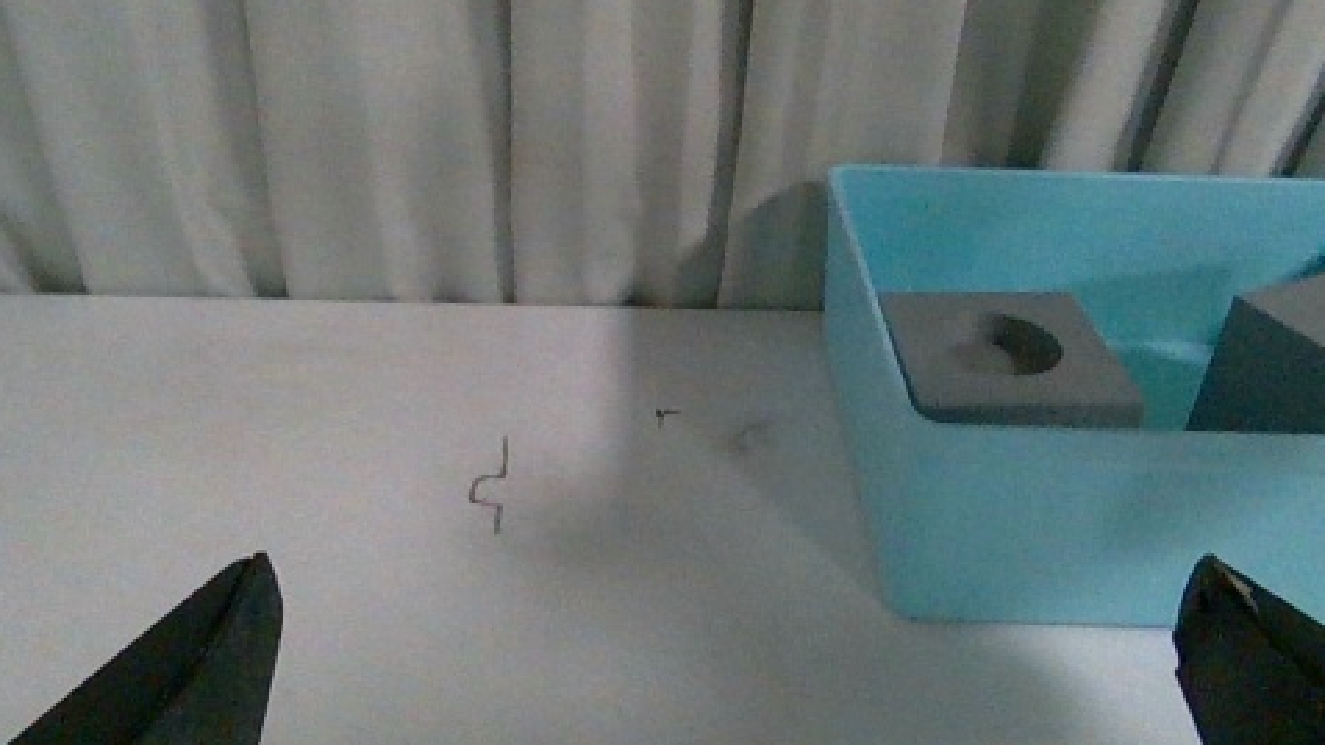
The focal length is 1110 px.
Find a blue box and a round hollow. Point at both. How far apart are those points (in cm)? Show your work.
Blue box: pixel (1065, 526), depth ≈ 40.8 cm
Round hollow: pixel (998, 346), depth ≈ 49.4 cm
Difference in the image plane ≈ 6.6 cm
Depth difference = 49.4 - 40.8 = 8.6 cm
Total distance = √(difference in the image plane² + depth difference²) = √(6.6² + 8.6²) = 10.8 cm
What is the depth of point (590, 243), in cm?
63.1
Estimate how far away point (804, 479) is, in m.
0.523
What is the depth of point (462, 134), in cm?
59.4
